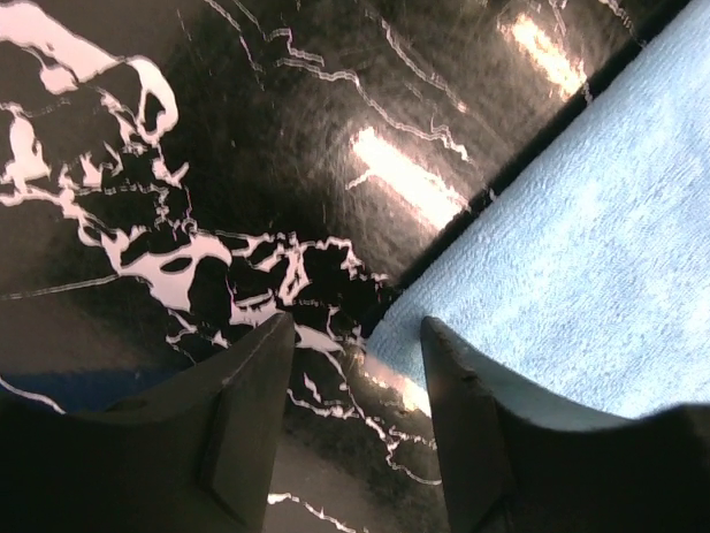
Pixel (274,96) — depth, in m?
About 0.133 meters.

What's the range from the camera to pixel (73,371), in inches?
About 5.7 inches.

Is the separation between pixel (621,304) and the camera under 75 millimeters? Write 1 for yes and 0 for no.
0

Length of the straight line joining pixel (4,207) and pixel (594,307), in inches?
About 7.8 inches.

